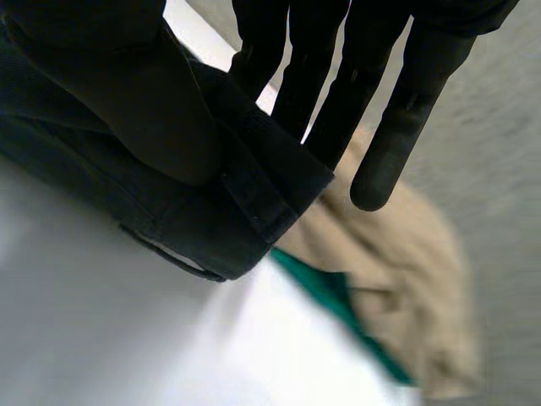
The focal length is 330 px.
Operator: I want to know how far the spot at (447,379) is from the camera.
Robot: Looks like 236 millimetres.
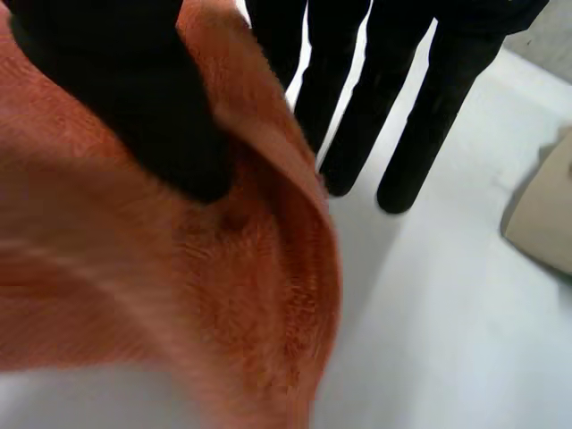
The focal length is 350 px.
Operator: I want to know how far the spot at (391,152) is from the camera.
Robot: Looks like 218 millimetres.
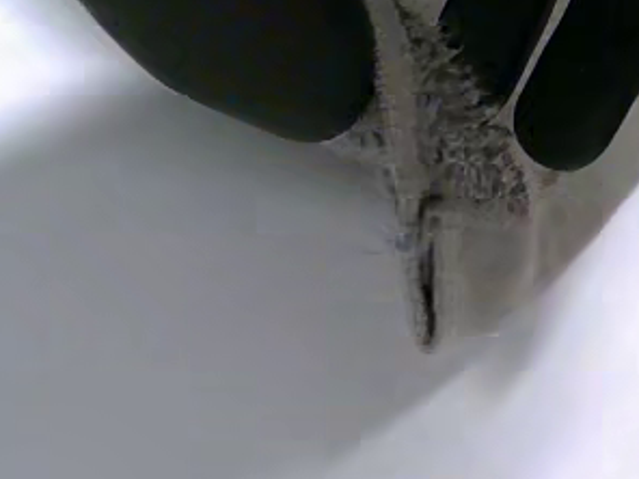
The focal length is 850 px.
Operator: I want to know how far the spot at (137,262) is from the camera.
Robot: Looks like 161 millimetres.
